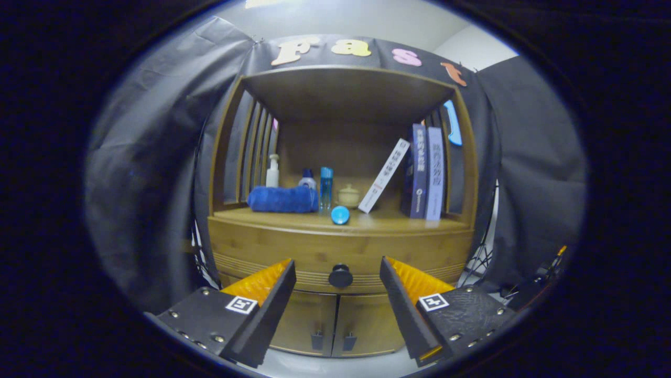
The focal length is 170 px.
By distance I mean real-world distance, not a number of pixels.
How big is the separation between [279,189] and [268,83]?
33.2 centimetres

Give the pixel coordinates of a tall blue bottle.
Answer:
(326, 188)

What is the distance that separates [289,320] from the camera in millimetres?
284

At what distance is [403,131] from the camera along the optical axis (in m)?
0.629

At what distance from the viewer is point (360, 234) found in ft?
0.920

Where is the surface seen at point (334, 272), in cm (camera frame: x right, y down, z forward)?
(-0.6, 14.1, 25.2)

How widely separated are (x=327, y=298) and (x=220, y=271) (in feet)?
0.789

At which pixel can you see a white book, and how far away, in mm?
(384, 175), 461 mm

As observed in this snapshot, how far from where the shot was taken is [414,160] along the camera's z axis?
39.4cm

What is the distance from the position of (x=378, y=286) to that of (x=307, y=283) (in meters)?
0.133

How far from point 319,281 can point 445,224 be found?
284 millimetres

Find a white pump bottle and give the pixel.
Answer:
(272, 171)

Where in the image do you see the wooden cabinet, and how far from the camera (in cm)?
[225,157], 31.3 cm

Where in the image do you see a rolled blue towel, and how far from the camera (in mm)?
(282, 199), 383 mm

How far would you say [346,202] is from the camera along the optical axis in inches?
21.23

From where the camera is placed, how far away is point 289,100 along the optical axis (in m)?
0.439

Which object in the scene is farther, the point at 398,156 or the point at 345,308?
the point at 398,156

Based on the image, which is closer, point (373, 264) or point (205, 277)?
point (373, 264)

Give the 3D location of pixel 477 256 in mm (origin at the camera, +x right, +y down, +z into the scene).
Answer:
(977, 486, 836)

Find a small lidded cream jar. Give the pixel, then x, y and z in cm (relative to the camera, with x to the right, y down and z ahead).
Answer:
(348, 196), at (3.2, 0.0, 53.7)

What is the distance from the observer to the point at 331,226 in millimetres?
296

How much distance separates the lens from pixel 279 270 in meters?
0.124
